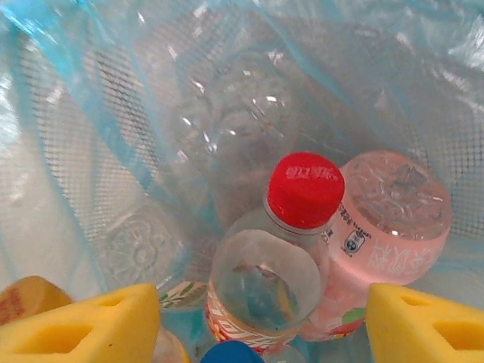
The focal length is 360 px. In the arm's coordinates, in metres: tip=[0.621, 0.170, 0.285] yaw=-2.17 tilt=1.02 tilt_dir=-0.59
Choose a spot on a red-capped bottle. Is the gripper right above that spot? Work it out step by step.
Red-capped bottle: at (306, 191)
Going straight down, the gripper lands at: (266, 346)
Error right in the image ≈ 0.017 m
Error up in the image ≈ 0.046 m
Image right, in the arm's axes = (cos(yaw), sin(yaw)) = (cos(-2.17), sin(-2.17)) = (-0.564, -0.826)
Image up, in the arm's axes = (-sin(yaw), cos(yaw)) = (0.826, -0.564)
Move = error right × image right + error up × image up = 0.017 × (-0.564, -0.826) + 0.046 × (0.826, -0.564) = (0.028, -0.040) m
Goal = tip + move = (0.621, 0.170) + (0.028, -0.040) = (0.649, 0.130) m
Distance to move = √(0.028² + (-0.040)²) = 0.049 m
Lined up (within 0.02 m)? 0.049 ≥ 0.02, so no
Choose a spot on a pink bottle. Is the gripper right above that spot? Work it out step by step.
Pink bottle: at (393, 225)
Going straight down, the gripper lands at: (266, 346)
Error right in the image ≈ 0.060 m
Error up in the image ≈ 0.045 m
Image right, in the arm's axes = (cos(yaw), sin(yaw)) = (cos(-2.17), sin(-2.17)) = (-0.564, -0.826)
Image up, in the arm's axes = (-sin(yaw), cos(yaw)) = (0.826, -0.564)
Move = error right × image right + error up × image up = 0.060 × (-0.564, -0.826) + 0.045 × (0.826, -0.564) = (0.003, -0.075) m
Goal = tip + move = (0.621, 0.170) + (0.003, -0.075) = (0.624, 0.095) m
Distance to move = √(0.003² + (-0.075)²) = 0.075 m
Lined up (within 0.02 m)? 0.075 ≥ 0.02, so no
